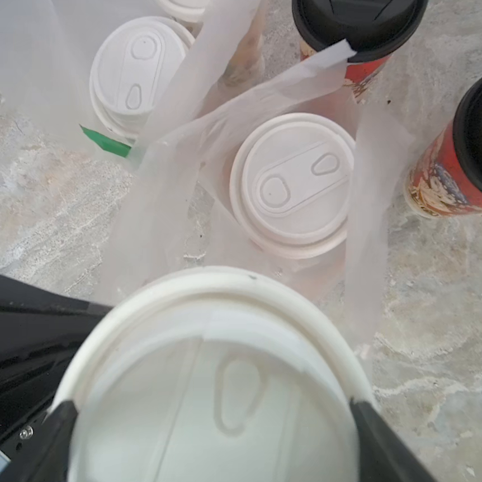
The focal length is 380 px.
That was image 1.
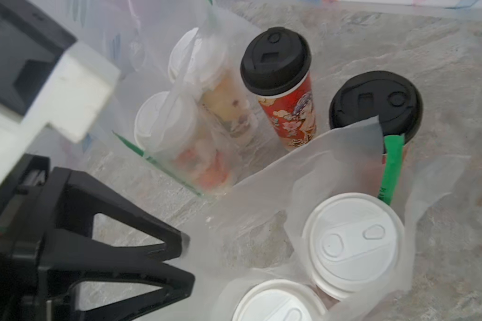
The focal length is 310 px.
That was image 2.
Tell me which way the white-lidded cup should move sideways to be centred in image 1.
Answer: Right
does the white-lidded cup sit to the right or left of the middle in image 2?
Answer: Right
